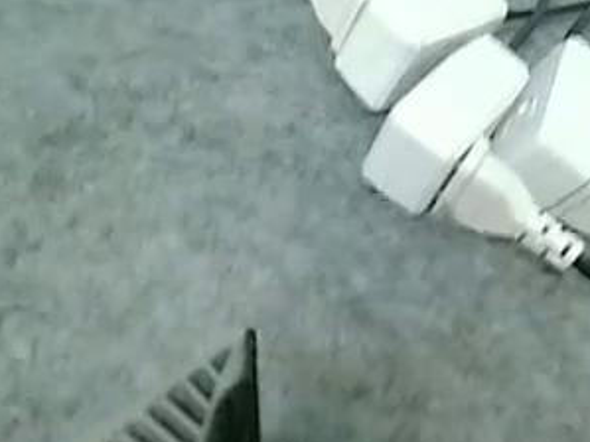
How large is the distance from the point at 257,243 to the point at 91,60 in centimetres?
5.2

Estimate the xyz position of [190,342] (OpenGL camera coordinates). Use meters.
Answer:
(-0.020, -0.023, -0.170)

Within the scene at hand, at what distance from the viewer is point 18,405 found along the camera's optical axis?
158 millimetres

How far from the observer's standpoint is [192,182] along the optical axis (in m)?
0.18

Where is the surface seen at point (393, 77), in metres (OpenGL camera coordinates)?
(0.023, 0.033, -0.203)

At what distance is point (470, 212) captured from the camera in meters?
0.20

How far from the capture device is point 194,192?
18.4 centimetres

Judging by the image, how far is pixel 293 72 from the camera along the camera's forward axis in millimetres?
206

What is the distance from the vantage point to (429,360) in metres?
0.19

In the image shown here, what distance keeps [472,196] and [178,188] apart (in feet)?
0.21

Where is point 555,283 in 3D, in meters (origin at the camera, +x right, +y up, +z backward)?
(0.060, -0.014, -0.203)

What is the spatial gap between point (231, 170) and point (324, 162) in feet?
0.07

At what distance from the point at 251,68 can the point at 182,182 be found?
35mm

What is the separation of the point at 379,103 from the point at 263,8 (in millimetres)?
36

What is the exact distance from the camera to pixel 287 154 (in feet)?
0.64

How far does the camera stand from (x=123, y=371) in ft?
0.54

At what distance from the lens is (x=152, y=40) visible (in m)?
0.20

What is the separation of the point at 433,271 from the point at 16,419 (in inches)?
3.52
